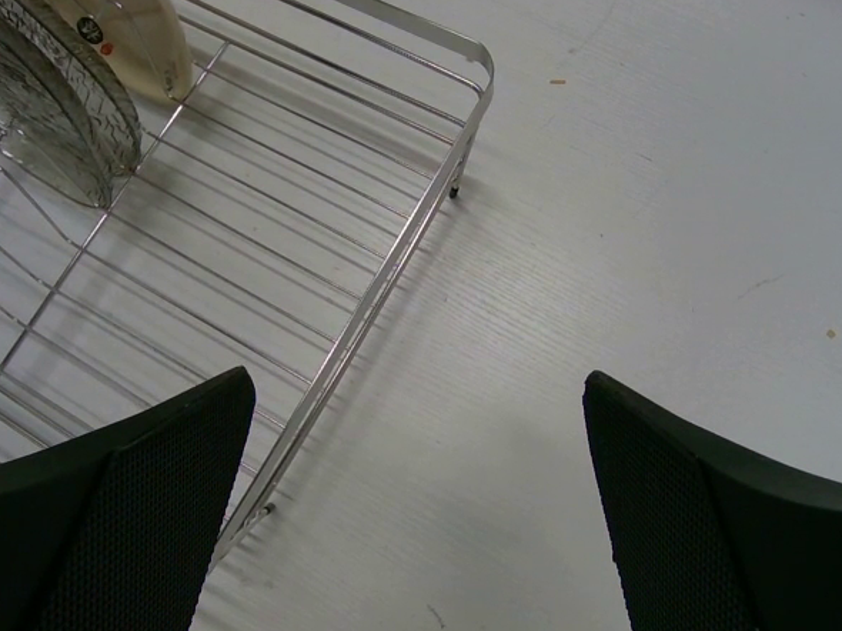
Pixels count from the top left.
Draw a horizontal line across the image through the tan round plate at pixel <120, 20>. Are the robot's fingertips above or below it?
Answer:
In the image, the robot's fingertips are below the tan round plate at pixel <120, 20>.
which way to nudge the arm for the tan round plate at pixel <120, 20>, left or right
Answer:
My answer: left.
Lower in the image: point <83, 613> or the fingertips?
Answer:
Point <83, 613> is lower in the image.
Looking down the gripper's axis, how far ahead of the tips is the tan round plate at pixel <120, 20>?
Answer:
29.6 cm more.
